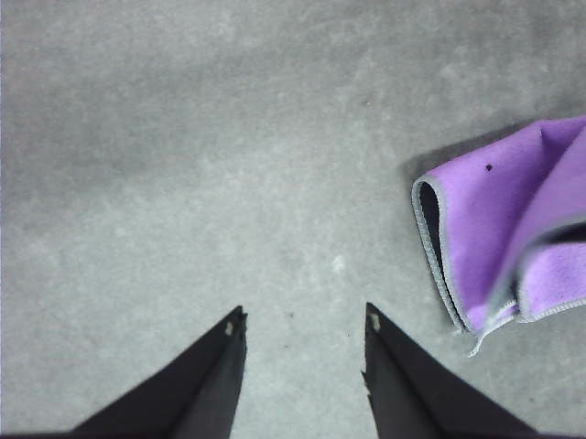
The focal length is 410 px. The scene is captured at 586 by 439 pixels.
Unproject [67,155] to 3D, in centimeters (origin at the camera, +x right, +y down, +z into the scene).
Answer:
(-12.7, -3.4, 22.4)

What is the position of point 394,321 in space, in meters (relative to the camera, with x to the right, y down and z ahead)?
(0.060, 0.070, 0.282)

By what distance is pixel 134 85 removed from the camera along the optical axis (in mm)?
230

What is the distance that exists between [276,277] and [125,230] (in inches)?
3.61

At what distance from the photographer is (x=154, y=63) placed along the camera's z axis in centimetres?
23.2

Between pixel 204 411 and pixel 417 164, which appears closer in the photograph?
pixel 204 411

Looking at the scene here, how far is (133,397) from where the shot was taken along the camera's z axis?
0.078m

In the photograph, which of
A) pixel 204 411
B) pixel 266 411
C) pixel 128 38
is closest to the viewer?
pixel 204 411

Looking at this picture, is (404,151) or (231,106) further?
(404,151)

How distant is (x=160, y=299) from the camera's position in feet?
0.795

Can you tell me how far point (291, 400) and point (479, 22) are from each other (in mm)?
278

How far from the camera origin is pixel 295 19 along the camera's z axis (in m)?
0.250

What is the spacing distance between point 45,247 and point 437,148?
24.3 centimetres

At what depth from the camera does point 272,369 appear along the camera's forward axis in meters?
0.263

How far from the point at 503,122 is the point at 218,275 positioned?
0.219 meters

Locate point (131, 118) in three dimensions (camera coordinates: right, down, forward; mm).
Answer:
(-96, -56, 231)

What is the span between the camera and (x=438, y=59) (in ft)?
0.901

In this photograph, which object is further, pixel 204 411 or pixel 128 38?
pixel 128 38

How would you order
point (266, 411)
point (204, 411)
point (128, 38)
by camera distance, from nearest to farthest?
point (204, 411), point (128, 38), point (266, 411)

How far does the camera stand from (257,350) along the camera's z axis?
10.20 inches

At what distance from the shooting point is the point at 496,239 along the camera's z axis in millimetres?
276

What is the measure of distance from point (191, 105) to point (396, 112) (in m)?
0.128

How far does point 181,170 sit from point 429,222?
0.161 metres
